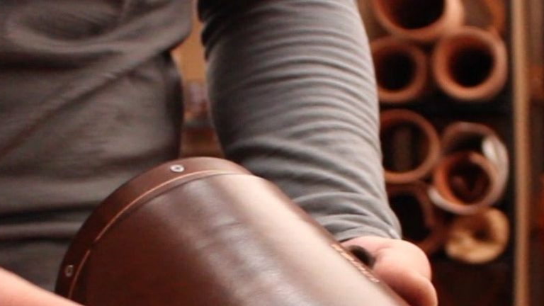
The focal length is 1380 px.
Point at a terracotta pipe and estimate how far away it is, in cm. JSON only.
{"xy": [469, 169], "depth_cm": 173.7}
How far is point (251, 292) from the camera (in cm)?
46.9
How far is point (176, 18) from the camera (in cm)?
61.9
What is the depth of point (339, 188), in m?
0.62
